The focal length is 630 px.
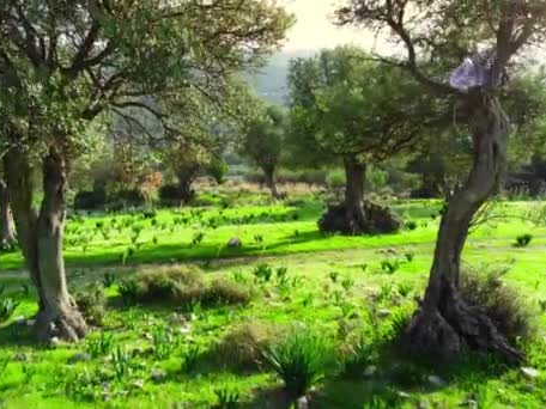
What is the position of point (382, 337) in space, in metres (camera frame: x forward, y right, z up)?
(11.50, 1.98, -2.42)

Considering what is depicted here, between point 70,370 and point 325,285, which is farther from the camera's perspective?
point 325,285

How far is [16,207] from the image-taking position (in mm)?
11654

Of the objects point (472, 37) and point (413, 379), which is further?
point (472, 37)

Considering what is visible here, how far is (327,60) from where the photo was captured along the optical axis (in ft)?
133

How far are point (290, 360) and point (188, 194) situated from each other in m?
44.0

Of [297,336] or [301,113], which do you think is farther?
[301,113]

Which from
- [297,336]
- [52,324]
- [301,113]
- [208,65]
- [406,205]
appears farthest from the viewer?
[406,205]

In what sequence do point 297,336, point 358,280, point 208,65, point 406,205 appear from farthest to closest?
1. point 406,205
2. point 358,280
3. point 208,65
4. point 297,336

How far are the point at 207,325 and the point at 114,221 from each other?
809 inches

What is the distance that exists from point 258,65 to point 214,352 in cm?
700

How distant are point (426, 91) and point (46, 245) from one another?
325 inches

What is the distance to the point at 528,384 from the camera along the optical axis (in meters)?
10.0

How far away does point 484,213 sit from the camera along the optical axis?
39.9 ft

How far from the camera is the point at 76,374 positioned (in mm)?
9641

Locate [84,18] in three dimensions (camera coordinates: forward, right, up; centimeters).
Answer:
(1047, -319, 315)

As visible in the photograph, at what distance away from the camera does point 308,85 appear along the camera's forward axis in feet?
127

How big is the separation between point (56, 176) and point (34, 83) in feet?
8.40

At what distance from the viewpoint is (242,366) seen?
404 inches

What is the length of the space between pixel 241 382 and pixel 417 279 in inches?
332

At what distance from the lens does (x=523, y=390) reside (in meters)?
9.88

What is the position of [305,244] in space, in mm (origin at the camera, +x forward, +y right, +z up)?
(23526, 1221, -1497)

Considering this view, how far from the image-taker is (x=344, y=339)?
11.6 metres
